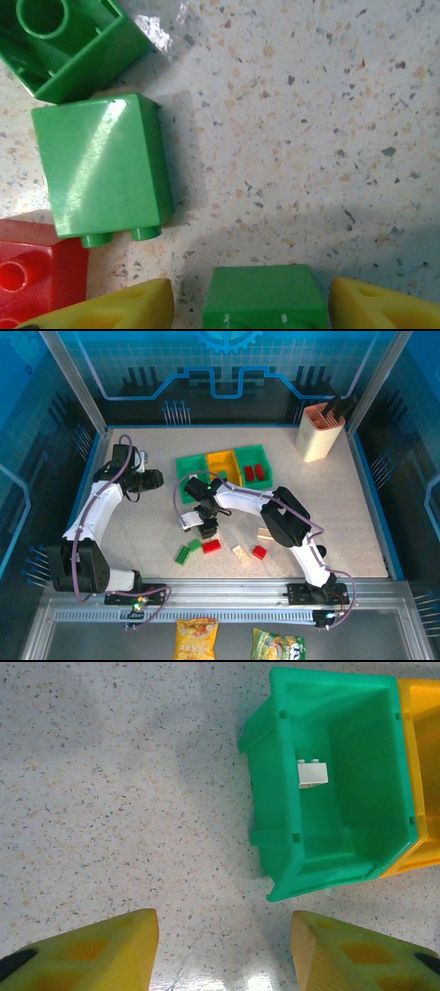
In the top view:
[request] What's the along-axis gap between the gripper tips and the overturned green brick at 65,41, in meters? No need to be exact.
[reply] 0.02 m.
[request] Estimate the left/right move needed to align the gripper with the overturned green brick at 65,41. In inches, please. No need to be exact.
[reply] Left 2 in.
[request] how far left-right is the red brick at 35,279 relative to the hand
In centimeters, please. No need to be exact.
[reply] Left 6 cm.
